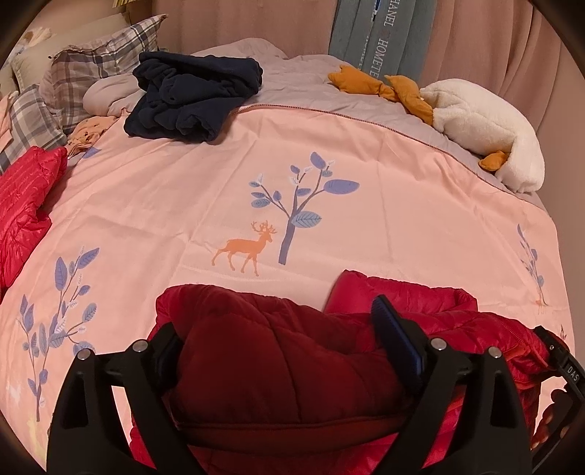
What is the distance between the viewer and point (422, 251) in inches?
11.27

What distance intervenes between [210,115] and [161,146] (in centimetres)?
12.2

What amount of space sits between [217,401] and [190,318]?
1.85 inches

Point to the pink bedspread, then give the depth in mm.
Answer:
[183, 205], 288 mm

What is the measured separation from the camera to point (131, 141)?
14.90 inches

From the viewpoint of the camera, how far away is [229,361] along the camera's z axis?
7.6 centimetres

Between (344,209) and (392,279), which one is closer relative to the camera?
(392,279)

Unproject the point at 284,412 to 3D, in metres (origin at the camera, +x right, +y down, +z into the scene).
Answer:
(-0.002, 0.062, 0.062)

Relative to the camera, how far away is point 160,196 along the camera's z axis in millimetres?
294

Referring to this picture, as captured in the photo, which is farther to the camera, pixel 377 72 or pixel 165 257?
pixel 377 72

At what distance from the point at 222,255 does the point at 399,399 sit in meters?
0.225

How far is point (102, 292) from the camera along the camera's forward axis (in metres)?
0.194

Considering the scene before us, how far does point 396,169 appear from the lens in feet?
1.296

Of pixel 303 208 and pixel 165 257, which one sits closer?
pixel 165 257

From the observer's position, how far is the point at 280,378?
0.073 meters

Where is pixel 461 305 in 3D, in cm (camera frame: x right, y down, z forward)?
(19.7, 7.8, 19.5)

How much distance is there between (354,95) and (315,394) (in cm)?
67.0

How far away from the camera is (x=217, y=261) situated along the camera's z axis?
24.3 centimetres
